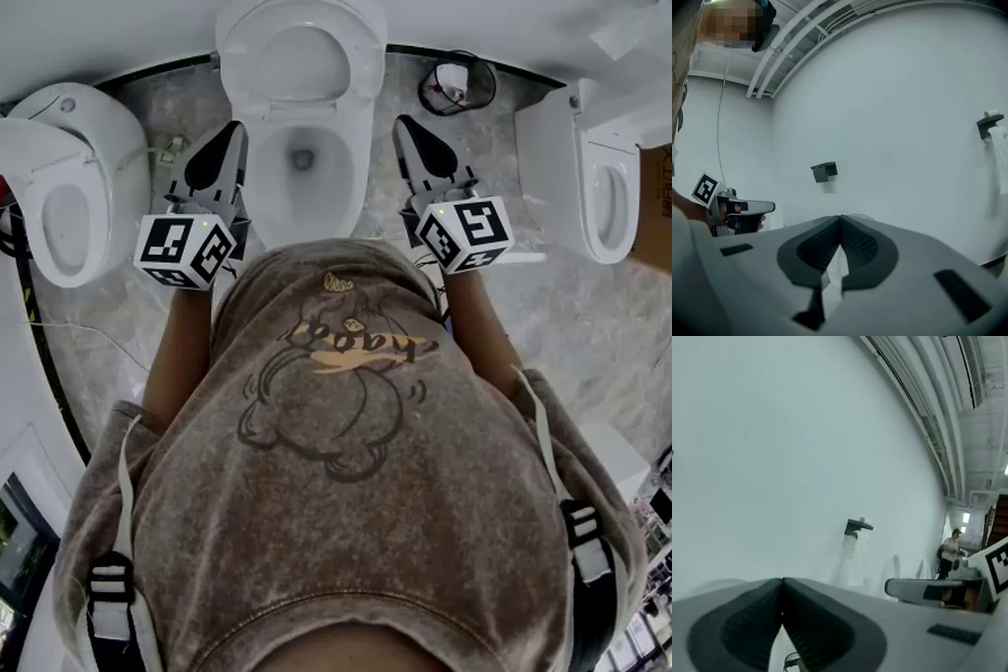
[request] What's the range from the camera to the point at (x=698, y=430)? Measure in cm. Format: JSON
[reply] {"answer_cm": 38.0}
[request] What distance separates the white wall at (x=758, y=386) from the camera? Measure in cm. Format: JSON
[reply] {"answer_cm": 53.0}
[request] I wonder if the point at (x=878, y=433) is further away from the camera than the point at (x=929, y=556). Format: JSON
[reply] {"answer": false}
